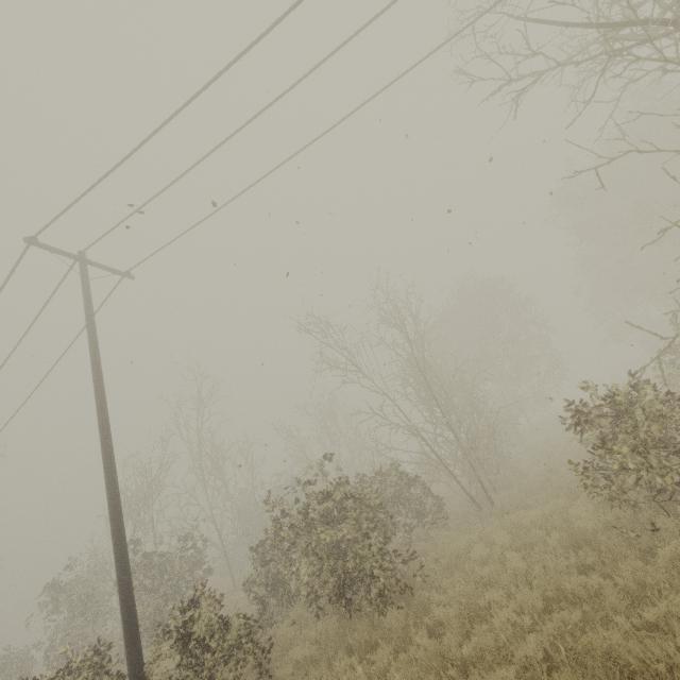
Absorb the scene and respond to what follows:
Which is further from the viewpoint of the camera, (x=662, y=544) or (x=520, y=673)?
(x=662, y=544)

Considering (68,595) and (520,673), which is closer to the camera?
(520,673)

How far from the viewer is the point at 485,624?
5934mm

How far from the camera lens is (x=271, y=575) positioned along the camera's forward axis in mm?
11008

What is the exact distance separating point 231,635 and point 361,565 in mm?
3273

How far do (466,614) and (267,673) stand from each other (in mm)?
4357

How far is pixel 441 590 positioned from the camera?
7980 mm

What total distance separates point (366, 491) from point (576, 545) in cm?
483

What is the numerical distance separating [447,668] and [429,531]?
24.0ft

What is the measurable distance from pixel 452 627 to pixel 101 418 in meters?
8.89

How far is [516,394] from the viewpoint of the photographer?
3319 centimetres

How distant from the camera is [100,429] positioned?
8.30 m

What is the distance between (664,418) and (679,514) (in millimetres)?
1848

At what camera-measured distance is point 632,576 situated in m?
4.76

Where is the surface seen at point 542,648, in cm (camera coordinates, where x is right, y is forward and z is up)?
(279, 469, -426)

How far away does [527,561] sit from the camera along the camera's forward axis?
7234 mm

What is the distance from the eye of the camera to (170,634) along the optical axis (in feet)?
23.9

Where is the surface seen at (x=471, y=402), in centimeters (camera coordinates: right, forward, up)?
(501, 1299, -238)

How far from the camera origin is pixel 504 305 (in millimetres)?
33406

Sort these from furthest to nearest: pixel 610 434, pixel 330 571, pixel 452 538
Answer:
1. pixel 452 538
2. pixel 330 571
3. pixel 610 434

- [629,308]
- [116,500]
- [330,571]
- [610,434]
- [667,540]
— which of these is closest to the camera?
[667,540]

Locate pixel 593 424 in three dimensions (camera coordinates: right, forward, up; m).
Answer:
(4.82, 6.46, -1.61)

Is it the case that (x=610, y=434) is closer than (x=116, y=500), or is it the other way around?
(x=610, y=434)
